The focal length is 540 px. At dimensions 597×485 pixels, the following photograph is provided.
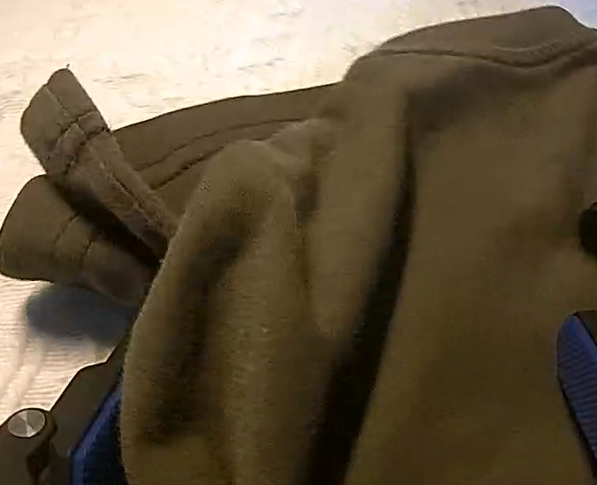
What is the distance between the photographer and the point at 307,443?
0.091m

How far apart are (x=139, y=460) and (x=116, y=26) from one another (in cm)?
15.4

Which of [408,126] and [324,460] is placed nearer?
[324,460]

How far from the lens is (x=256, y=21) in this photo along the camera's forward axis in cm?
19.3

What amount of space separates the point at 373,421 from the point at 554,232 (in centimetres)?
7.3

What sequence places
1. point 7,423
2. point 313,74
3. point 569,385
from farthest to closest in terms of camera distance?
point 313,74, point 569,385, point 7,423

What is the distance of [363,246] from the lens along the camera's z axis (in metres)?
0.109

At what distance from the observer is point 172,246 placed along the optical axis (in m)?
0.097

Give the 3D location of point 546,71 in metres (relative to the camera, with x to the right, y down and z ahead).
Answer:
(0.079, -0.054, 0.154)

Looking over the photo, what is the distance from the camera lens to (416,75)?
0.139m

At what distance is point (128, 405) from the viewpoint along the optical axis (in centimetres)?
8.6

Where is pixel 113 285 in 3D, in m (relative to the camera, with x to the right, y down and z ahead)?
(-0.039, 0.010, 0.111)

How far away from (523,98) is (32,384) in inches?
6.13

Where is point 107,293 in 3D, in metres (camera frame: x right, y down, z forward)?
(-0.041, 0.012, 0.112)

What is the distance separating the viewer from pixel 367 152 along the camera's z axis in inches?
4.87

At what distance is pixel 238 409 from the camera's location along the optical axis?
0.090 m

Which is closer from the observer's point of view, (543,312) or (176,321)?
(176,321)

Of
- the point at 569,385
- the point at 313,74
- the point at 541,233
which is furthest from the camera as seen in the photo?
the point at 313,74

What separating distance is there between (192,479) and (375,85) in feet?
0.340

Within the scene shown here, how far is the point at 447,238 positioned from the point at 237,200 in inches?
2.02

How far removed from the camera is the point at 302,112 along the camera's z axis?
0.155 m
